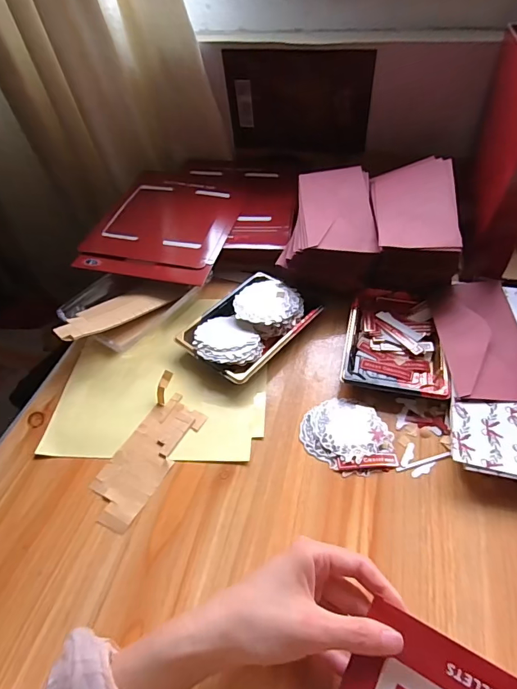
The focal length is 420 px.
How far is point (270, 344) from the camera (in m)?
0.513
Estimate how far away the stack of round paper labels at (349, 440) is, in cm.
43.4
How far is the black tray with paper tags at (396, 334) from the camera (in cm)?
50.5
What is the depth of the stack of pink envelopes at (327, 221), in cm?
58.5
